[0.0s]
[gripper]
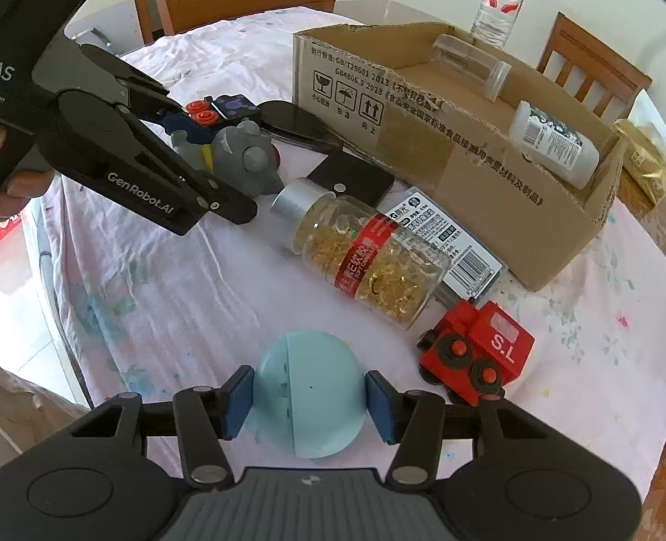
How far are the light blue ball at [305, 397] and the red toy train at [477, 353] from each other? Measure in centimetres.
9.0

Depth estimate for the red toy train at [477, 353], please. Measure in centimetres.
15.4

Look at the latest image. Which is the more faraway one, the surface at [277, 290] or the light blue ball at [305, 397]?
surface at [277, 290]

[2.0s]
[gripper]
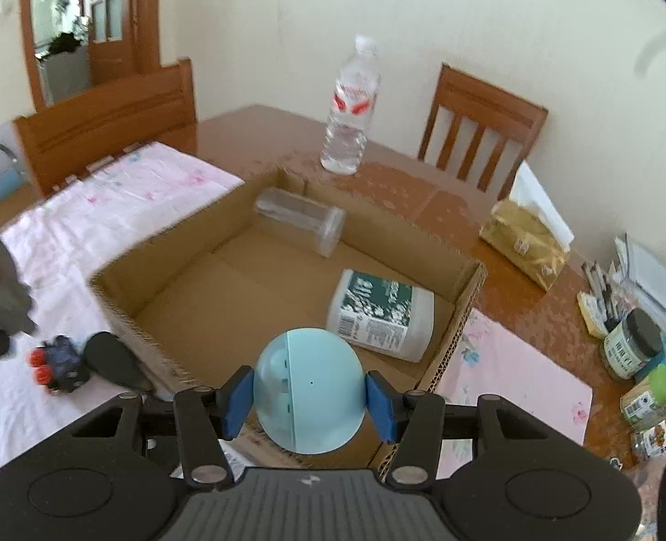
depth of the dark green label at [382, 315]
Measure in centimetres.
26.5

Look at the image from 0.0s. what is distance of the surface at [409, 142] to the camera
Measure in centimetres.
21.4

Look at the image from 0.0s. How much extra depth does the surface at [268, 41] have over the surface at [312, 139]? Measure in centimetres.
12.6

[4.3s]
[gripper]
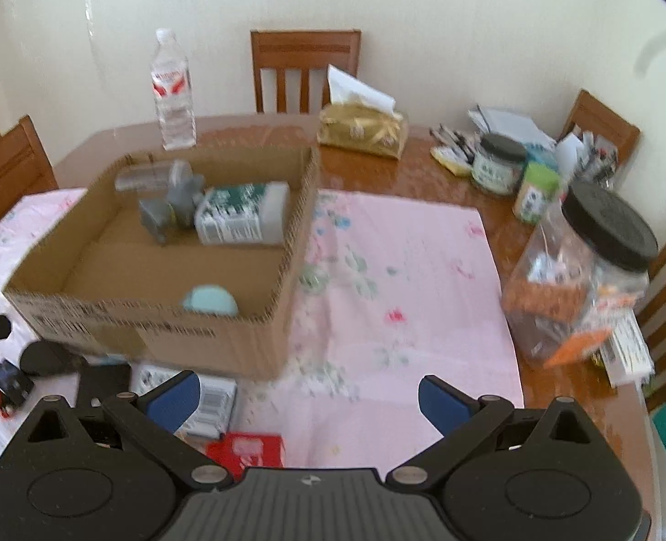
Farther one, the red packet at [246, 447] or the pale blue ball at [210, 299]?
pale blue ball

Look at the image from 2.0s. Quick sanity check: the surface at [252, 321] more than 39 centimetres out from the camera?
no

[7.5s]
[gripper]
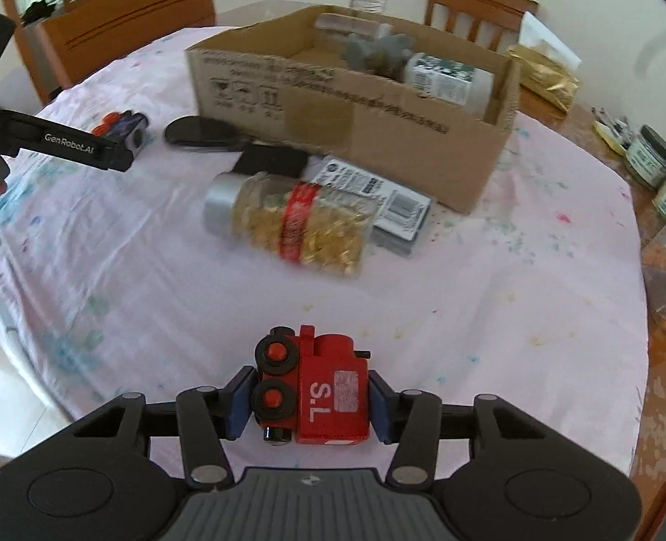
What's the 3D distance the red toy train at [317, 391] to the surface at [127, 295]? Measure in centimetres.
13.8

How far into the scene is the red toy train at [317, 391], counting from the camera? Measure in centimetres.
11.8

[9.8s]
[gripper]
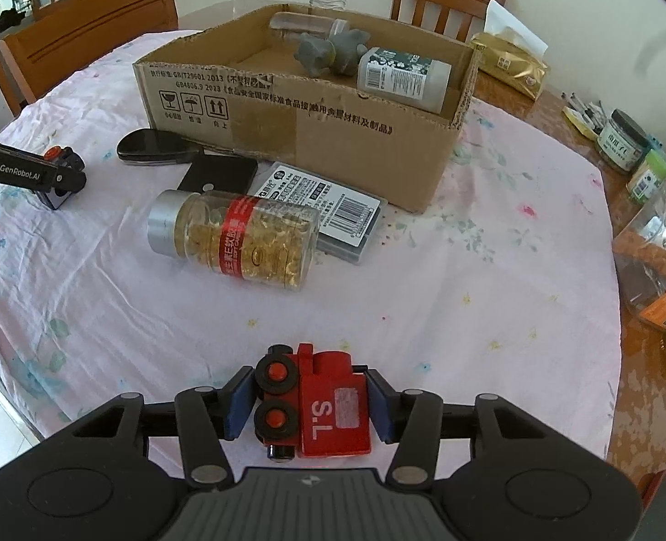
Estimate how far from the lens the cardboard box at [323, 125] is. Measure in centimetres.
20.3

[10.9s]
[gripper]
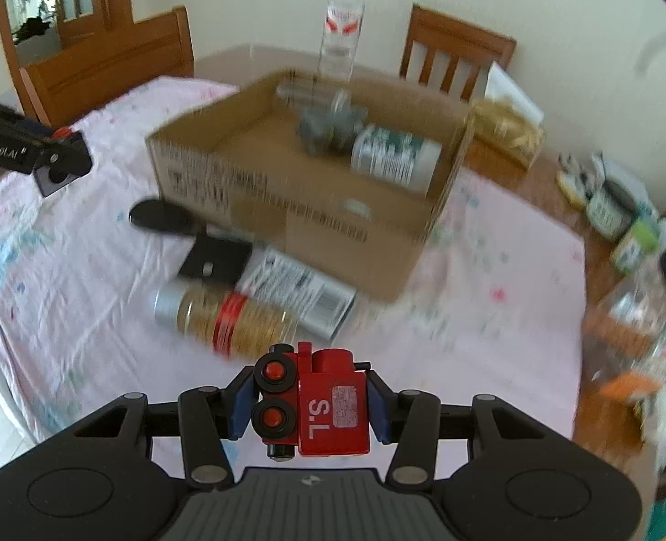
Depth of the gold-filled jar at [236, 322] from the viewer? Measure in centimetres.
19.8

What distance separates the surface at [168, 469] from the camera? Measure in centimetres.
17.1

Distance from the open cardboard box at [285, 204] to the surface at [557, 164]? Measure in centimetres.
57.0

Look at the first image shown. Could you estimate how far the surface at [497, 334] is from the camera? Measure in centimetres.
15.8

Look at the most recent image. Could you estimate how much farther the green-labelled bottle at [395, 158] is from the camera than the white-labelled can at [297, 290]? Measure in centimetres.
5.7

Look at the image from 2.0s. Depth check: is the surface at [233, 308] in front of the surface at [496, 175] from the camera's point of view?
yes

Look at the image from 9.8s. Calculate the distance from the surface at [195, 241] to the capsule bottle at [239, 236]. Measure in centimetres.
2.6

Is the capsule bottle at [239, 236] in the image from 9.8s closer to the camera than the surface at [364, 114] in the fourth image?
yes

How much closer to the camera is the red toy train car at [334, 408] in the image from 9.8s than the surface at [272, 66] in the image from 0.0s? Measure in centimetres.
20.9

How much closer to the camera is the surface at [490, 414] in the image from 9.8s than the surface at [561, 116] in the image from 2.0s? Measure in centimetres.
79.2

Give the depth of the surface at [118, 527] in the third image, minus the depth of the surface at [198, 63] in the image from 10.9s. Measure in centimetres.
-57.0

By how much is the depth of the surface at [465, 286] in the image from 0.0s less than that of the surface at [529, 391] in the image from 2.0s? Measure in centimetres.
10.5

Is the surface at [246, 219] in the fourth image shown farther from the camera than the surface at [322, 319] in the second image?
no

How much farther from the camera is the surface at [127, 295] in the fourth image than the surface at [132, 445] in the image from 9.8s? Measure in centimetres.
12.2

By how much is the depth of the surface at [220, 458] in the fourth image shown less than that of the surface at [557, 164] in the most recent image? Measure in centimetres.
46.7

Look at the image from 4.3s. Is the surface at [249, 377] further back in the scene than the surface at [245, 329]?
yes

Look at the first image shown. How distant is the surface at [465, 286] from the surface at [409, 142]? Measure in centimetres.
10.2

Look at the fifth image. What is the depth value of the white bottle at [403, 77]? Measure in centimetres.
27.0

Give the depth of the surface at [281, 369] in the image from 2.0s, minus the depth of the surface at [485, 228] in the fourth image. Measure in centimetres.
-10.8

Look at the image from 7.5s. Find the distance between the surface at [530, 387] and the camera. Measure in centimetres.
16.8

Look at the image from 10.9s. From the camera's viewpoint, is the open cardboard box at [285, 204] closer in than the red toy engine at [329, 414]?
no

